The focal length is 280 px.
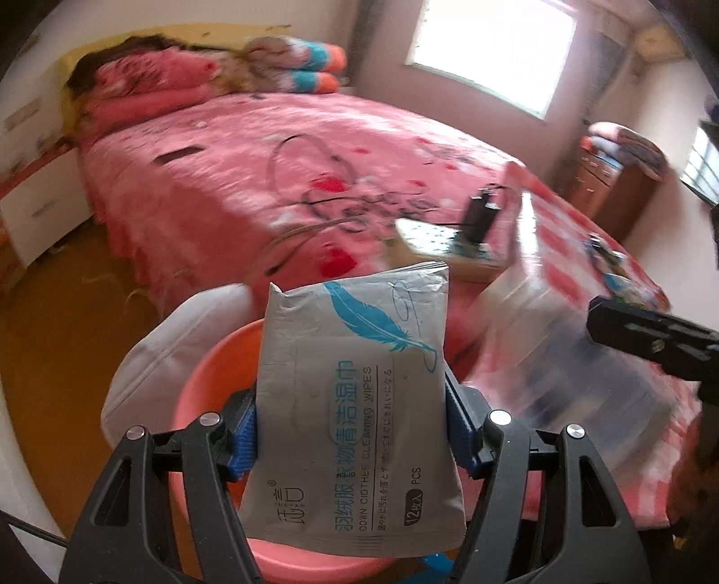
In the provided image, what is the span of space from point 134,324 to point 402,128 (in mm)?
1179

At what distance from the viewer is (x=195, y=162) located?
1.612 feet

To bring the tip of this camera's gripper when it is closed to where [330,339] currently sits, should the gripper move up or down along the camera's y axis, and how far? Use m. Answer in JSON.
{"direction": "up", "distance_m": 0.018}

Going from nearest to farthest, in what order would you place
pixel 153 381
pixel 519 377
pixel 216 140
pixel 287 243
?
1. pixel 519 377
2. pixel 153 381
3. pixel 287 243
4. pixel 216 140

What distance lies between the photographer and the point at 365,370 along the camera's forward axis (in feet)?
0.308

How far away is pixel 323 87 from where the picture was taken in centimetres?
150.4

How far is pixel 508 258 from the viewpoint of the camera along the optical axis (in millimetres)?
322

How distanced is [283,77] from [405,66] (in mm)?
1508

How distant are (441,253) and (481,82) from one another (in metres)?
2.720

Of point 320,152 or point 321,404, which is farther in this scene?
point 320,152

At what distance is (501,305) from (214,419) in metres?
0.274

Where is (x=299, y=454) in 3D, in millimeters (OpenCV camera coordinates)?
(-18, 53, 79)

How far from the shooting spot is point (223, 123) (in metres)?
0.760

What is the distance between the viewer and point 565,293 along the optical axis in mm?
239

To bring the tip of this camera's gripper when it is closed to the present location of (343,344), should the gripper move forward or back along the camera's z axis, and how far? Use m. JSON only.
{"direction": "back", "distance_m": 0.032}

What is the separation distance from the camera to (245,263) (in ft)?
1.174

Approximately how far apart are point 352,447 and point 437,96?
2901mm

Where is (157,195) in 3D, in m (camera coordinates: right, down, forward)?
(-0.408, -0.202, 0.436)

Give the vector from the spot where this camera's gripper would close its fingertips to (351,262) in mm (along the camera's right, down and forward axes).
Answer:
(-5, -73, 206)

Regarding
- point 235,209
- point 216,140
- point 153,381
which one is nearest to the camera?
point 153,381

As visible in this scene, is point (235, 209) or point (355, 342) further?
point (235, 209)

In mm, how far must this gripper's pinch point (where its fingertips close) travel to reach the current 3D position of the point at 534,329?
165

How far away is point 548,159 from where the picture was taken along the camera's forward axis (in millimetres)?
1880

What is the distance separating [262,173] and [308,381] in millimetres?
513

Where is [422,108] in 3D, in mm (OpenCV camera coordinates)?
(661, -1819, 2212)

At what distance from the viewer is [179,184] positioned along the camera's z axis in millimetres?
430

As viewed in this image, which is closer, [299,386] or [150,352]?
[299,386]
